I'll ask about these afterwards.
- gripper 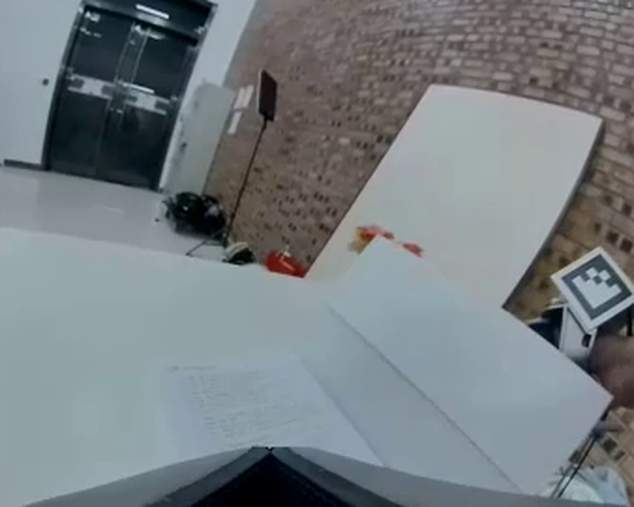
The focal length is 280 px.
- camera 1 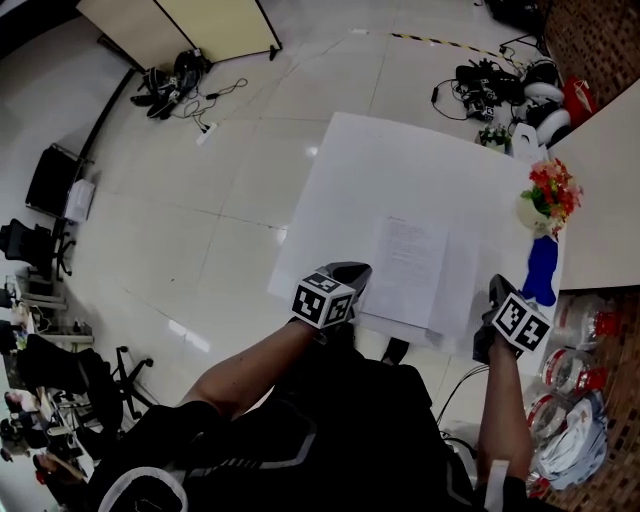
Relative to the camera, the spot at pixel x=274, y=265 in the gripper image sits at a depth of 7 ft.
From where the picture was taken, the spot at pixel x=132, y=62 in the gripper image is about 12 ft away.
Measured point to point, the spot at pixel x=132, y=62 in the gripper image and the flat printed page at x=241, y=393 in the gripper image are 17 ft apart.
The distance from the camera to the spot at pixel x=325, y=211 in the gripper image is 7 ft.
